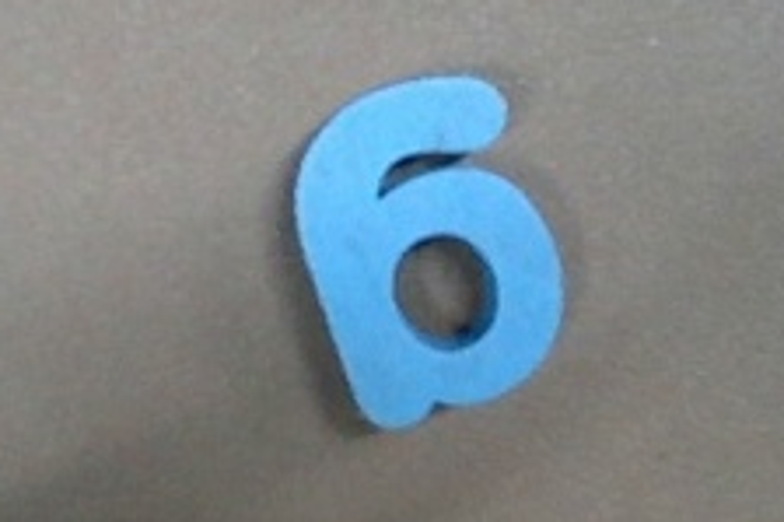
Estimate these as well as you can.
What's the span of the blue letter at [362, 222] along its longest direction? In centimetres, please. 3.3
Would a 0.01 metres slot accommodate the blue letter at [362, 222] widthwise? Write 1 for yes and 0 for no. 0
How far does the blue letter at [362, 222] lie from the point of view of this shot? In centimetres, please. 13.4
